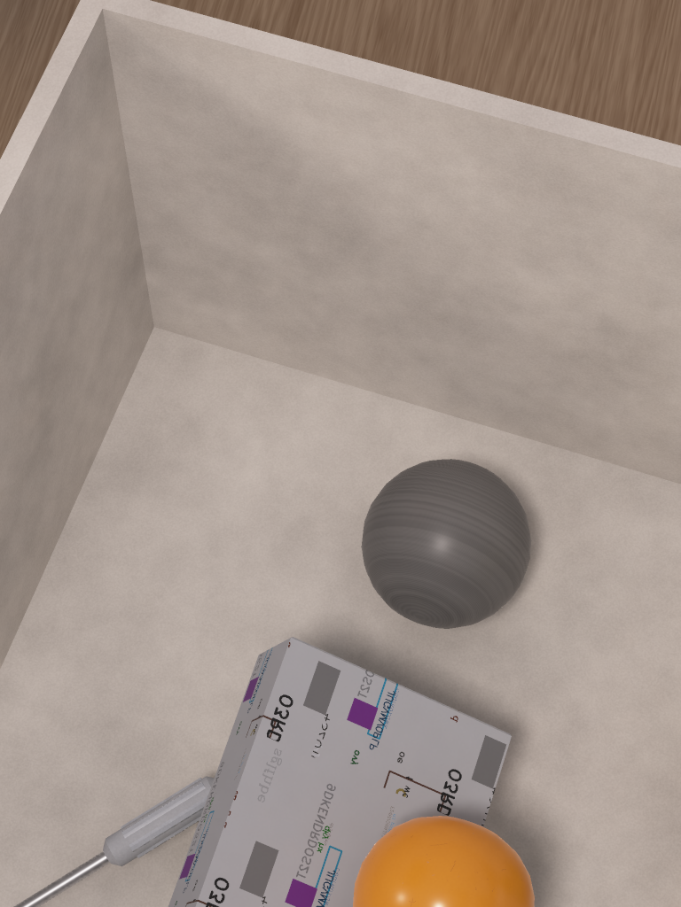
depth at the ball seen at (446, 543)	901 mm
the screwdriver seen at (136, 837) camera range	892 mm
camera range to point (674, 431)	947 mm
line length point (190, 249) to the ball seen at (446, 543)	163 mm
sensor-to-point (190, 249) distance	953 mm
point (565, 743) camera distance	929 mm
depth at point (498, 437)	993 mm
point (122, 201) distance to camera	921 mm
